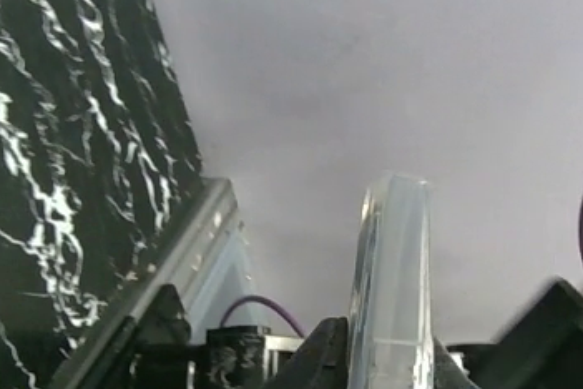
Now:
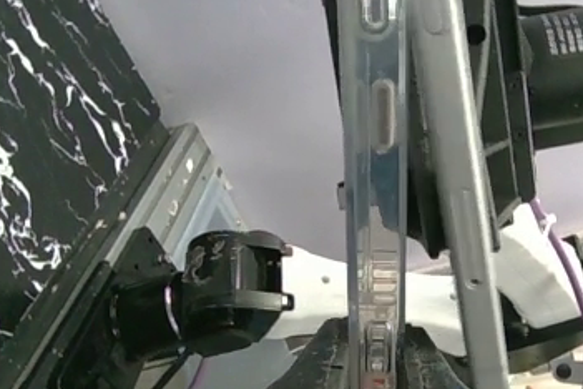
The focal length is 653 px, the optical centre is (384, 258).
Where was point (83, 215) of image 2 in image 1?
[122, 271]
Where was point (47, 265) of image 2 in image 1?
[84, 322]
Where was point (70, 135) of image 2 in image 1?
[124, 191]
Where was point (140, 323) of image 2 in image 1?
[156, 386]
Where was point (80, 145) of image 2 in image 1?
[131, 201]
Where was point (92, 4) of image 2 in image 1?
[165, 60]
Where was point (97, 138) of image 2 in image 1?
[146, 194]
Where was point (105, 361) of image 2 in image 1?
out of view
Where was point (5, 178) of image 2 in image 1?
[65, 236]
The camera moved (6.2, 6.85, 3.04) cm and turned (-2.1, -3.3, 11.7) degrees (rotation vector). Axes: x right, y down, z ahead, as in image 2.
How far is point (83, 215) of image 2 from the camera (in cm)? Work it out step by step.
Match in image 1: (122, 271)
Lens distortion: small
With the camera's turn undone = (122, 271) rotated by (2.1, 3.3, -11.7) degrees = (170, 295)
Shift in x = 170 - 83 = 87 px
Pixels from centre = 170 - 384 = -214 px
Depth = (focal length · move right - pixels from centre · move ahead) / shift = (653 · 6.2 - (-214) · 3.04) / 87 = (4048.6 - (-650.56)) / 87 = 4699.16 / 87 = 54.0 cm
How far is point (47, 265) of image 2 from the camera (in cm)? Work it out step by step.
Match in image 1: (84, 322)
Lens distortion: small
With the camera's turn undone = (84, 322) rotated by (2.1, 3.3, -11.7) degrees = (145, 351)
Shift in x = 145 - 47 = 98 px
Pixels from centre = 145 - 384 = -239 px
Depth = (focal length · move right - pixels from centre · move ahead) / shift = (653 · 6.2 - (-239) · 3.04) / 98 = (4048.6 - (-726.56)) / 98 = 4775.16 / 98 = 48.7 cm
